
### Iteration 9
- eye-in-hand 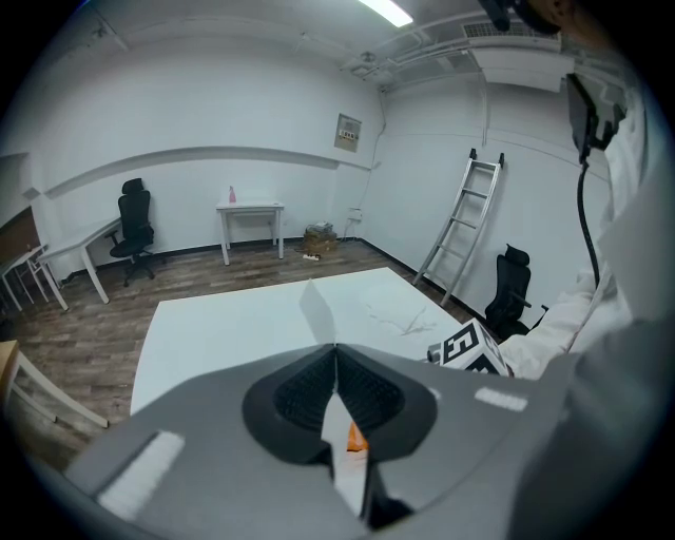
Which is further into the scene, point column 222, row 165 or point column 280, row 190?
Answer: Point column 280, row 190.
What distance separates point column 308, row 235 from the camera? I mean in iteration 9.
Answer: Around 2.17 metres.

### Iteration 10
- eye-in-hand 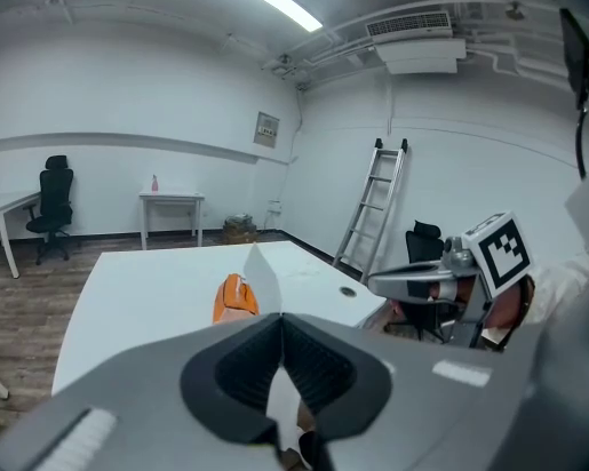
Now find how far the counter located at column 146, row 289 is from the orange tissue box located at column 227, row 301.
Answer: Around 0.24 metres.
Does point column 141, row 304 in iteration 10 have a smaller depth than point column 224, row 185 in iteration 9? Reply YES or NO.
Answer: YES.
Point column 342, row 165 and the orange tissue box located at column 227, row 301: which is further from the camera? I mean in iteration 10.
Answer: Point column 342, row 165.
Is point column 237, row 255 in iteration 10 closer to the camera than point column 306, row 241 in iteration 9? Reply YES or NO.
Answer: YES.
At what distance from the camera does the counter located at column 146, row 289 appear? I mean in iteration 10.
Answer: Around 0.34 metres.
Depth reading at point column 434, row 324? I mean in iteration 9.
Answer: Around 0.41 metres.
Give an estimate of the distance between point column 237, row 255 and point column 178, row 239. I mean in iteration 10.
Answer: Around 1.89 metres.
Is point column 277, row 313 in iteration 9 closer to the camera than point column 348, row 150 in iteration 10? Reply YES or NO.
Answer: YES.
